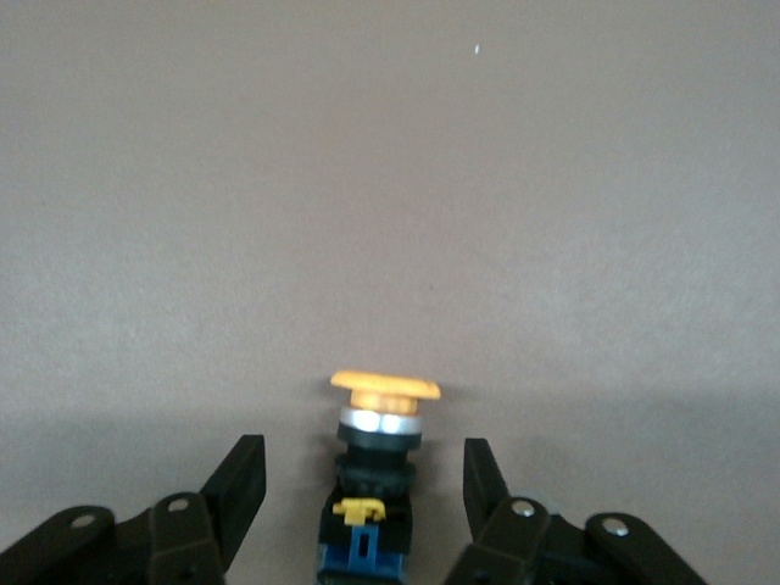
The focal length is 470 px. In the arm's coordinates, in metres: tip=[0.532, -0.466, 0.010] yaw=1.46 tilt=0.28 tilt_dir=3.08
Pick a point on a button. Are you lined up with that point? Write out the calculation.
Button: pixel (372, 489)
Going straight down, the gripper lands at: (364, 476)
Gap right in the picture ≈ 0.004 m
Gap up in the picture ≈ -0.002 m
Picture right, in the arm's axes = (cos(yaw), sin(yaw)) = (cos(1.46), sin(1.46)) = (0.111, 0.994)
Picture up, in the arm's axes = (-sin(yaw), cos(yaw)) = (-0.994, 0.111)
Move = gap right × picture right + gap up × picture up = 0.004 × (0.111, 0.994) + (-0.002) × (-0.994, 0.111) = (0.002, 0.004) m
New position = tip + move = (0.532, -0.466) + (0.002, 0.004) = (0.534, -0.462) m
Distance to move = √(0.002² + 0.004²) = 0.004 m
Lined up (within 0.02 m)? 0.004 < 0.02, so yes
